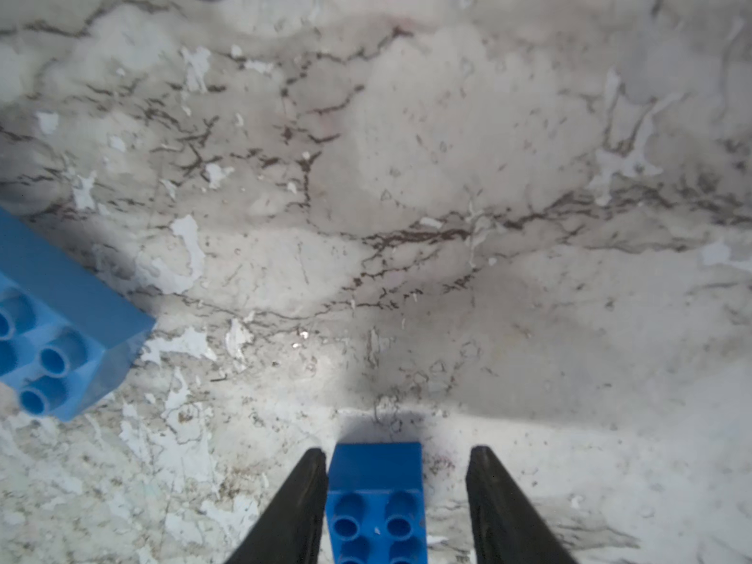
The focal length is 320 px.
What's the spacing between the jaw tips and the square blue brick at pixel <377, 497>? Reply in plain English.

The distance from the fingertips to the square blue brick at pixel <377, 497> is 1.2 centimetres.

